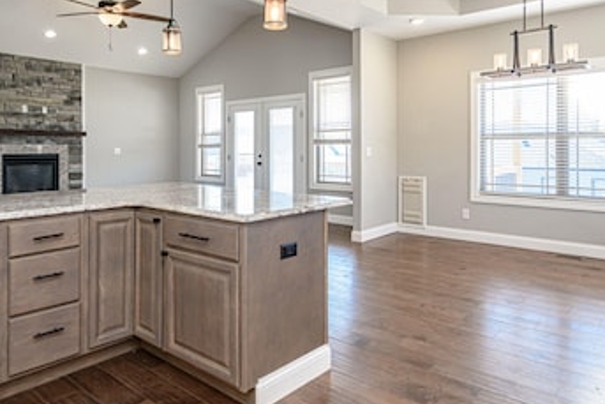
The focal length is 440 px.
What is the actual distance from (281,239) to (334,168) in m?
4.49

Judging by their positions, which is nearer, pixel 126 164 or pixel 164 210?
pixel 164 210

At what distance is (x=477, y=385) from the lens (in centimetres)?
247

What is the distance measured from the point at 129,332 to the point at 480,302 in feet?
8.55

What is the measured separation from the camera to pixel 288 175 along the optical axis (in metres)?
7.15

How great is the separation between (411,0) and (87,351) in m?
4.69

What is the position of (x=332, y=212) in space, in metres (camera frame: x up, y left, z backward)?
(-0.11, -0.44, -7.02)

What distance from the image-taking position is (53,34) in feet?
20.5

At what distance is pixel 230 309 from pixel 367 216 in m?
3.90

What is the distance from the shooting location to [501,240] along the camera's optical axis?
5.57 meters

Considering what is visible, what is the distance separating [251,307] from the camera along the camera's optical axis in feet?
6.89

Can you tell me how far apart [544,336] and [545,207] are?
262cm

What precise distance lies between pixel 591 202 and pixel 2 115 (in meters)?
7.97

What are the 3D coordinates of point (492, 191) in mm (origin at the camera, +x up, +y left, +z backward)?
(179, -2331, -5577)

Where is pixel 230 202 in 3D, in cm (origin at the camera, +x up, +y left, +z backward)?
(2, 41, -243)

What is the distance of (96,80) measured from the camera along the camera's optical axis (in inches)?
294

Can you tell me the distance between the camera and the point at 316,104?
6.62 metres

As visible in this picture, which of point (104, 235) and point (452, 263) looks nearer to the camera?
point (104, 235)

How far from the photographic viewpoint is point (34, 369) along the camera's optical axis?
2241 millimetres

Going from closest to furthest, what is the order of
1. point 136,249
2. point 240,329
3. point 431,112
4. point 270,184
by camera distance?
point 240,329 < point 136,249 < point 431,112 < point 270,184

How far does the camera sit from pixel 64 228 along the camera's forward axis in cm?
226

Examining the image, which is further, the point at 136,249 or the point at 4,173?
the point at 4,173

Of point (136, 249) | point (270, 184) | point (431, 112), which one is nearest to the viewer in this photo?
point (136, 249)
